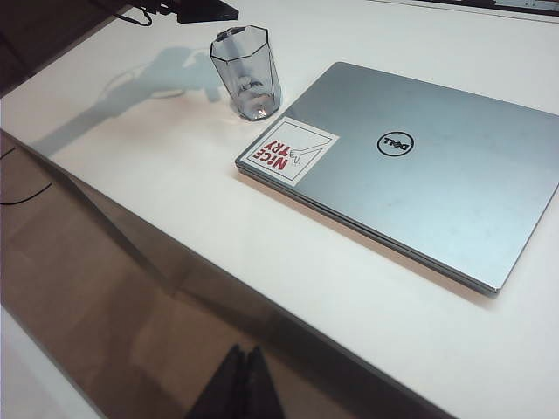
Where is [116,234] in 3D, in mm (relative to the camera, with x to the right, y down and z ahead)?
(-468, 73, 1112)

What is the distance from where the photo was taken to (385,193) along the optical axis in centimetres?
41.6

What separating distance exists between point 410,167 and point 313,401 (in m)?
0.847

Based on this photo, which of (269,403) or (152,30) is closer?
(269,403)

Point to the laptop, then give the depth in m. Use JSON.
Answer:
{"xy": [419, 166], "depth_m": 0.428}

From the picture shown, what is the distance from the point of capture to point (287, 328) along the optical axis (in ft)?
3.933

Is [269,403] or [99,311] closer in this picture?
[269,403]

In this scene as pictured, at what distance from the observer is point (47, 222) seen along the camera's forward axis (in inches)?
68.76

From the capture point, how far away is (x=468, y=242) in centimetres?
36.3

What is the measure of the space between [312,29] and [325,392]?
891 millimetres

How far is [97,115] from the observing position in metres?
0.675

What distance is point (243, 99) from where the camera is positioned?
53.2 centimetres

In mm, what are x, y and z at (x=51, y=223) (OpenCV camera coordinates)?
(-1016, 65, 1738)

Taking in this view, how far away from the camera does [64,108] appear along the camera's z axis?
712mm

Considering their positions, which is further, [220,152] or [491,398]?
[220,152]

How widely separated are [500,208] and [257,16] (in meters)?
0.596

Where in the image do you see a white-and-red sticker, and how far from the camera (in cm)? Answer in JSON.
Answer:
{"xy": [286, 150], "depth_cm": 48.9}

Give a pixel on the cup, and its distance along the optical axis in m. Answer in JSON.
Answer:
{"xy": [247, 70], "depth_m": 0.495}

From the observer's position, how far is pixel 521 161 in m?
0.402

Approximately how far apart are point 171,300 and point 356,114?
1.070 meters
